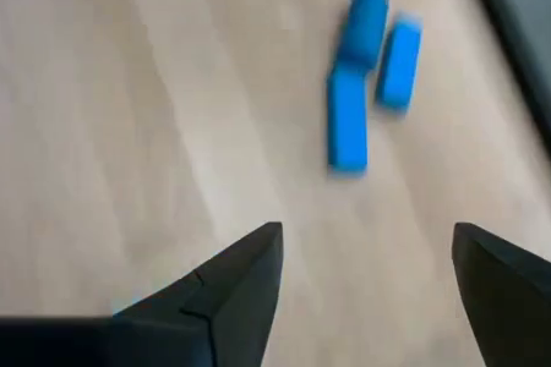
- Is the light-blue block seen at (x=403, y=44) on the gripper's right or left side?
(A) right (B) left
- A
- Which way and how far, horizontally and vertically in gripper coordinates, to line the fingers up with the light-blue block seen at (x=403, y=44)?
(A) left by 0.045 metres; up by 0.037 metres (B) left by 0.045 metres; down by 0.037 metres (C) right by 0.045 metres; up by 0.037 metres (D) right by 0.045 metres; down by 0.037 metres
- C
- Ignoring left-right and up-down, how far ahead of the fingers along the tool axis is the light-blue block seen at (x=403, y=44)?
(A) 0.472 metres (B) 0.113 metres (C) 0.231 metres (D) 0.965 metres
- C
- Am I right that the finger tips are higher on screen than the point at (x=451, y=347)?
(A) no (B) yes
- B
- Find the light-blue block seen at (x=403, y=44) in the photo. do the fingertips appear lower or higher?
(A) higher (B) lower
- B
